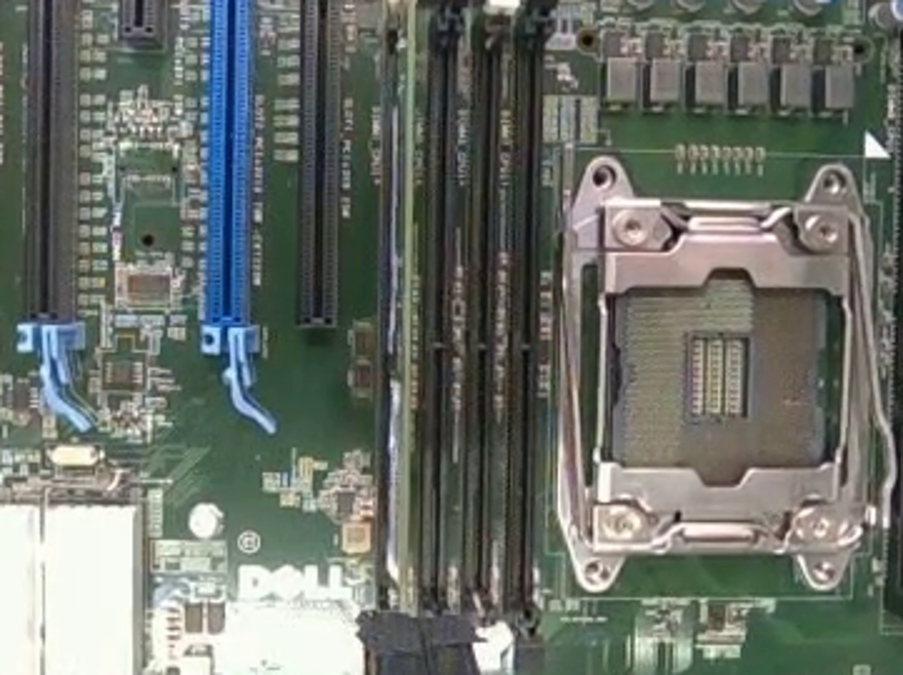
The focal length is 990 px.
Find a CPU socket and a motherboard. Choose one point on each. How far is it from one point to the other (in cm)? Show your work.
CPU socket: at (721, 408), depth ≈ 23.4 cm
Motherboard: at (426, 178), depth ≈ 23.1 cm
Offset across the image ≈ 8.9 cm
Depth offset = 23.4 − 23.1 = 0.3 cm
Total distance = √(offset across the image² + depth offset²) = √(8.9² + 0.3²) = 8.9 cm
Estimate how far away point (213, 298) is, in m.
0.22
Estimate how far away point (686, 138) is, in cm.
23.5
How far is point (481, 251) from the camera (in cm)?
23.2
